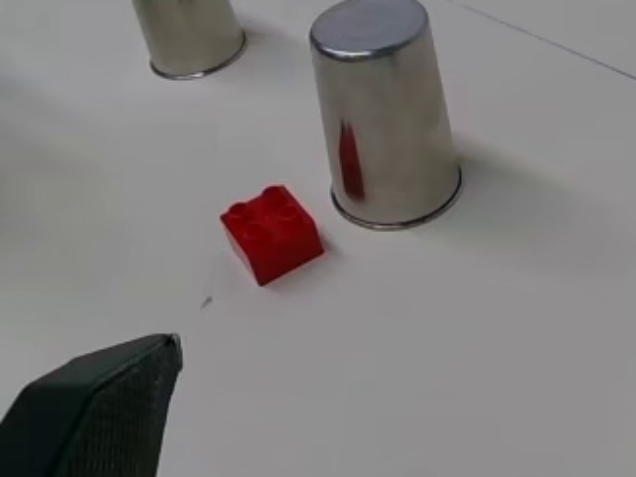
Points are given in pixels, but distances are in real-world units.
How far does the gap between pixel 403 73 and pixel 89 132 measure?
205mm

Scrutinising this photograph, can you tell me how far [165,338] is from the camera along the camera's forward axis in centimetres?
10.1

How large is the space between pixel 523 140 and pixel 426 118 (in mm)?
64

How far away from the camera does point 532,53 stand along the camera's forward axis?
0.379 meters

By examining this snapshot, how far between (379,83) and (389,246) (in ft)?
0.215

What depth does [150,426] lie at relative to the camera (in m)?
0.091

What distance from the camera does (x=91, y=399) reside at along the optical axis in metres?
0.075

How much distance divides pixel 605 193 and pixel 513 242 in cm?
4.4

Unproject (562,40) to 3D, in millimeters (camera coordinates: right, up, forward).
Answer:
(121, 98, 383)

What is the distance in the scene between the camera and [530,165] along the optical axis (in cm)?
32.2

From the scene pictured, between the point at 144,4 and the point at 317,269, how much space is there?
0.629ft

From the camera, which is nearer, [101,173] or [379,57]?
[379,57]

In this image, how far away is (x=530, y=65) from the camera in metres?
0.373

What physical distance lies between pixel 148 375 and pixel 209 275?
0.744 ft

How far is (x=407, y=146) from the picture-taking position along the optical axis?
29.3 cm

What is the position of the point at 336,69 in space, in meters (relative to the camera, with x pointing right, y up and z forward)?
(0.007, 0.059, 0.278)

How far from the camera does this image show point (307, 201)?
33.7 cm

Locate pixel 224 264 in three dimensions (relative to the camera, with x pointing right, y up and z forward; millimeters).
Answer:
(-38, -11, 319)

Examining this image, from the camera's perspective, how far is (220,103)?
41.0 centimetres
